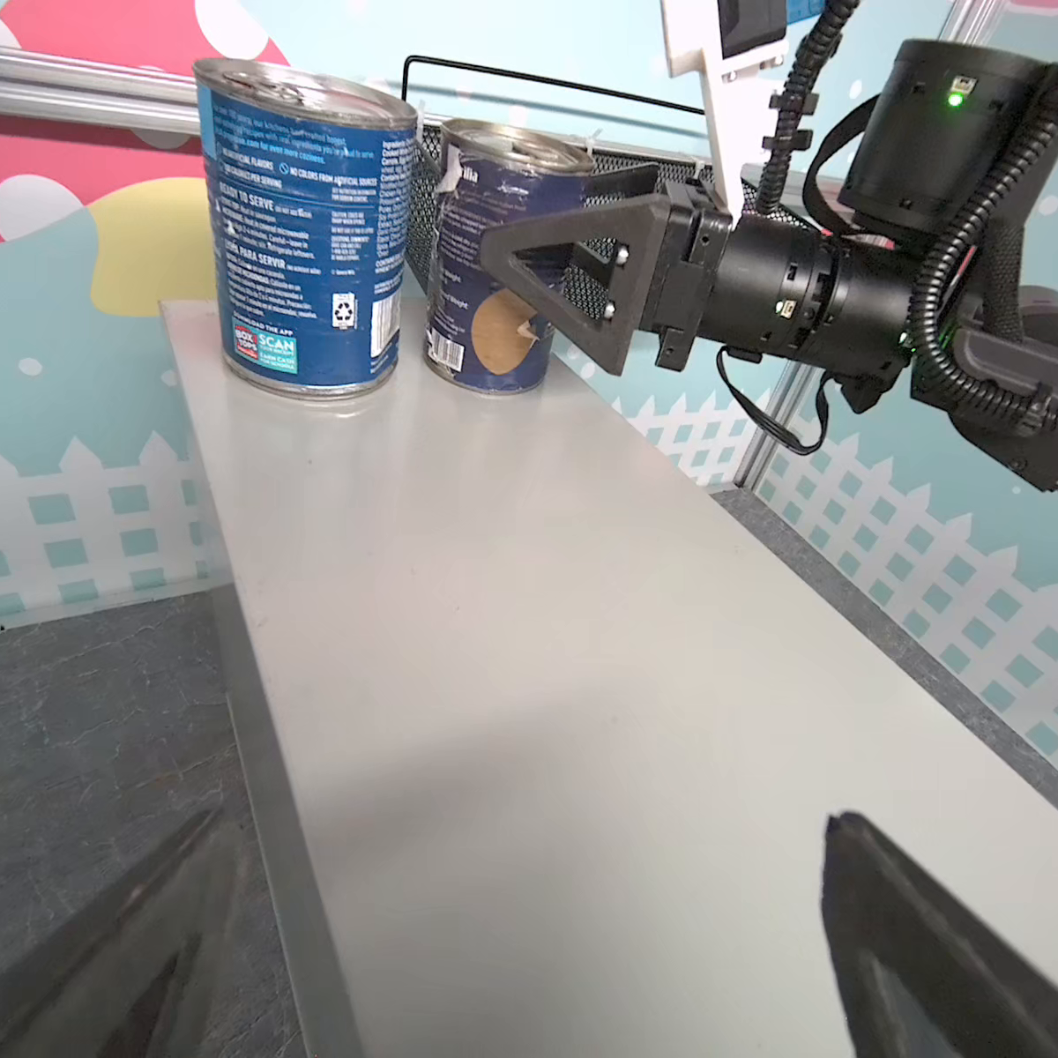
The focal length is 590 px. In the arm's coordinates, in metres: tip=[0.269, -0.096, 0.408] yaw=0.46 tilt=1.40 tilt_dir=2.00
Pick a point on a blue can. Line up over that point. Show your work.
Blue can: pixel (311, 239)
Where the gripper would land: (477, 978)
Offset right in the picture ≈ -0.088 m
Offset up in the picture ≈ 0.204 m
Picture right, in the arm's axes = (cos(yaw), sin(yaw)) = (cos(0.46), sin(0.46)) = (0.896, 0.444)
Picture up, in the arm's axes = (-sin(yaw), cos(yaw)) = (-0.444, 0.896)
Move = offset right × picture right + offset up × picture up = -0.088 × (0.896, 0.444) + 0.204 × (-0.444, 0.896) = (-0.169, 0.144) m
Target = tip + move = (0.269, -0.096) + (-0.169, 0.144) = (0.100, 0.048) m
Length of the move = √((-0.169)² + 0.144²) = 0.222 m
Lined up before the move (within 0.02 m)? 0.222 ≥ 0.02, so no
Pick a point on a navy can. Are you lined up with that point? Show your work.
Navy can: pixel (465, 239)
Where the gripper would land: (477, 978)
Offset right in the picture ≈ -0.028 m
Offset up in the picture ≈ 0.247 m
Picture right, in the arm's axes = (cos(yaw), sin(yaw)) = (cos(0.46), sin(0.46)) = (0.896, 0.444)
Picture up, in the arm's axes = (-sin(yaw), cos(yaw)) = (-0.444, 0.896)
Move = offset right × picture right + offset up × picture up = -0.028 × (0.896, 0.444) + 0.247 × (-0.444, 0.896) = (-0.135, 0.209) m
Target = tip + move = (0.269, -0.096) + (-0.135, 0.209) = (0.134, 0.113) m
Length of the move = √((-0.135)² + 0.209²) = 0.249 m
Lined up (within 0.02 m)? 0.249 ≥ 0.02, so no
